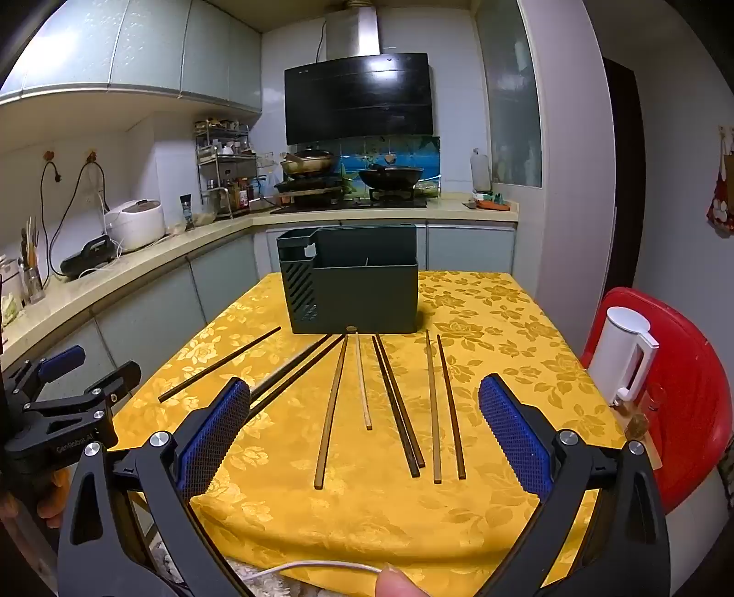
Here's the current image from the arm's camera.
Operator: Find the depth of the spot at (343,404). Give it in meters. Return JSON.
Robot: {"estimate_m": 0.314}
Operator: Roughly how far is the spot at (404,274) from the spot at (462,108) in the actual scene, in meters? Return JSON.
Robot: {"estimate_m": 1.490}
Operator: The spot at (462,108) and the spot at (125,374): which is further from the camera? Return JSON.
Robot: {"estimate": "spot at (462,108)"}
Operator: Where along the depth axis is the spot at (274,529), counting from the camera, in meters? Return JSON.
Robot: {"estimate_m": 0.168}
